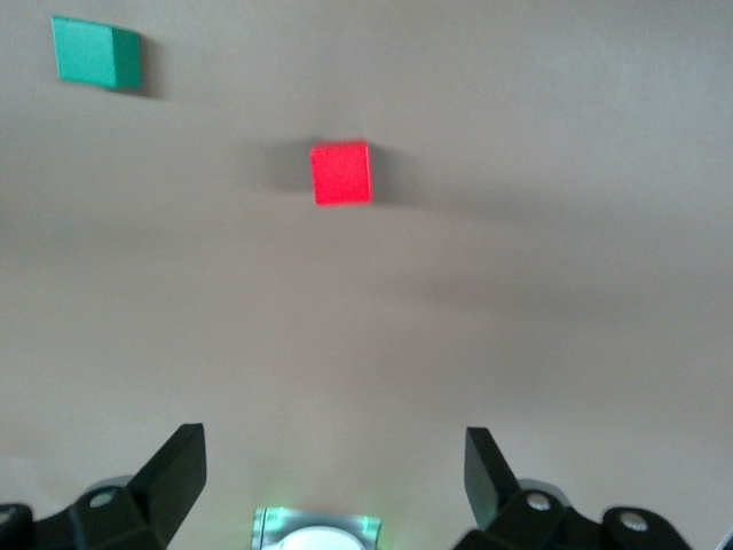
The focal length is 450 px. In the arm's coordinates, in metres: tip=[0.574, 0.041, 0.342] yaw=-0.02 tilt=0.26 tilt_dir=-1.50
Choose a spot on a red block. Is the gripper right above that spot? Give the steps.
Red block: at (341, 178)
Spot straight below the gripper: (347, 215)
Error right in the picture ≈ -0.003 m
Error up in the picture ≈ 0.050 m
Picture right, in the arm's axes = (cos(yaw), sin(yaw)) = (cos(-0.02), sin(-0.02)) = (1.000, -0.020)
Picture up, in the arm's axes = (-sin(yaw), cos(yaw)) = (0.020, 1.000)
Move = error right × picture right + error up × picture up = -0.003 × (1.000, -0.020) + 0.050 × (0.020, 1.000) = (-0.002, 0.050) m
Target = tip + move = (0.574, 0.041) + (-0.002, 0.050) = (0.572, 0.091) m
Distance to move = √((-0.002)² + 0.050²) = 0.050 m
Lined up (within 0.02 m)? 0.050 ≥ 0.02, so no
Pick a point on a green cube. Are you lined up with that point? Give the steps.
Green cube: at (97, 54)
Spot straight below the gripper: (347, 215)
Error right in the picture ≈ -0.206 m
Error up in the picture ≈ 0.159 m
Picture right, in the arm's axes = (cos(yaw), sin(yaw)) = (cos(-0.02), sin(-0.02)) = (1.000, -0.020)
Picture up, in the arm's axes = (-sin(yaw), cos(yaw)) = (0.020, 1.000)
Move = error right × picture right + error up × picture up = -0.206 × (1.000, -0.020) + 0.159 × (0.020, 1.000) = (-0.203, 0.163) m
Target = tip + move = (0.574, 0.041) + (-0.203, 0.163) = (0.371, 0.204) m
Distance to move = √((-0.203)² + 0.163²) = 0.260 m
Lined up (within 0.02 m)? 0.260 ≥ 0.02, so no
